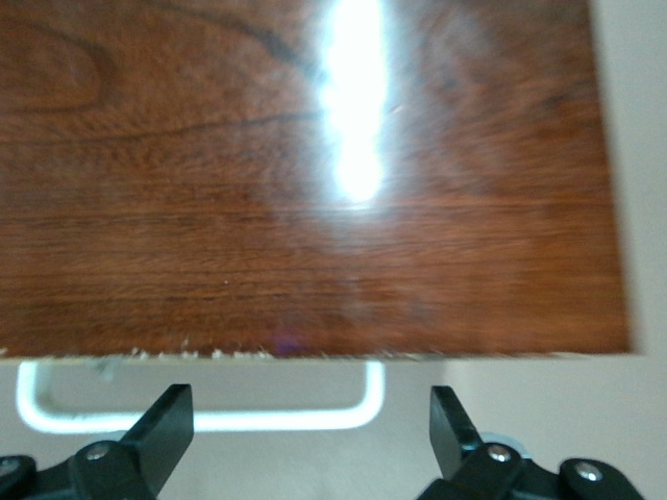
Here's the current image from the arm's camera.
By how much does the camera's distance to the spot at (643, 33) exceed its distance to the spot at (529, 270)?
roughly 28.9 centimeters
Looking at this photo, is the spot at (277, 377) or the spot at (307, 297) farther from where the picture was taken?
the spot at (277, 377)
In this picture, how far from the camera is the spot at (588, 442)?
roughly 35.6 centimeters
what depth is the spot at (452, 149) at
roughly 16.0 centimeters
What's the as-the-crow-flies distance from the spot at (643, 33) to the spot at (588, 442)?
roughly 43.5 centimeters
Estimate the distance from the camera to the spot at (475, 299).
roughly 15.0 centimeters
